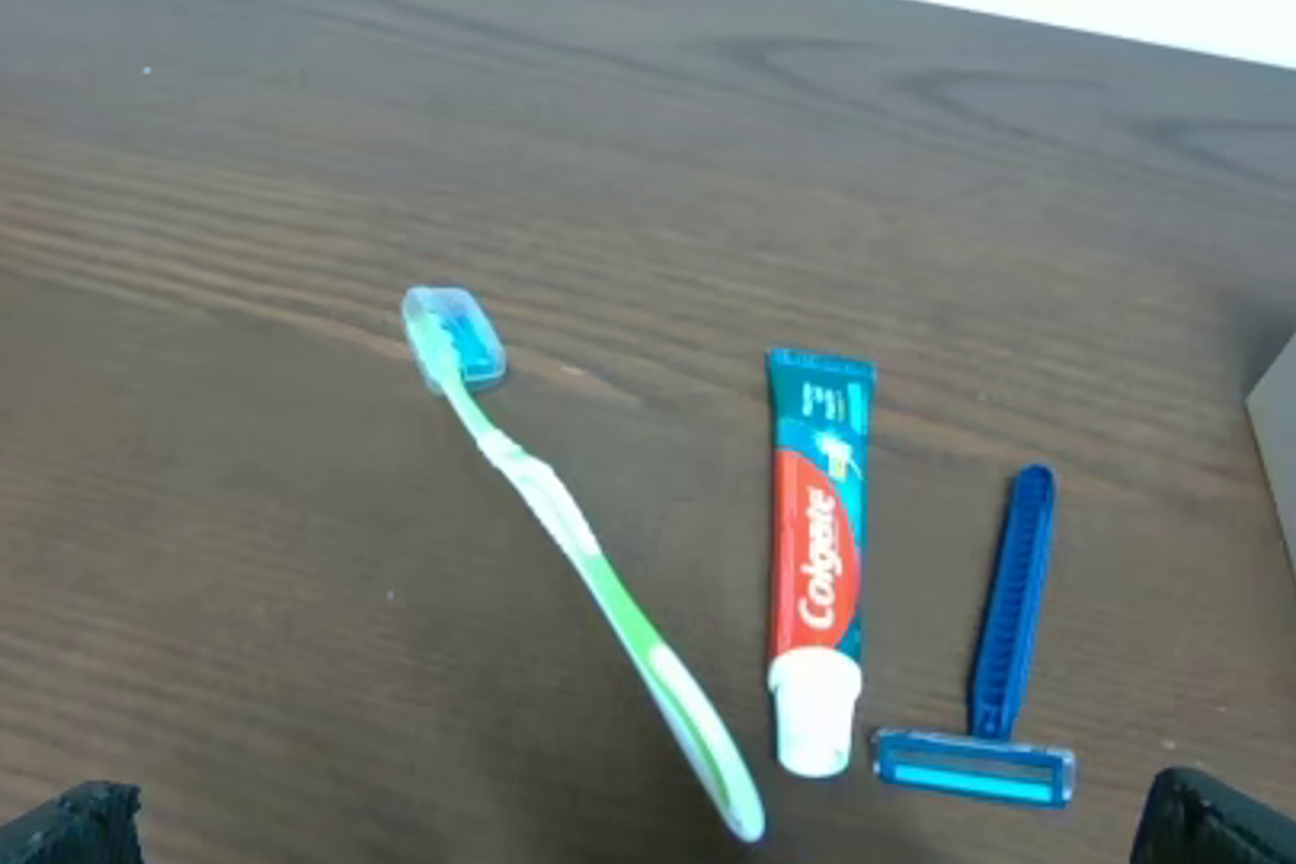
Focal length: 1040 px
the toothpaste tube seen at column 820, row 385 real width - 2.1 cm
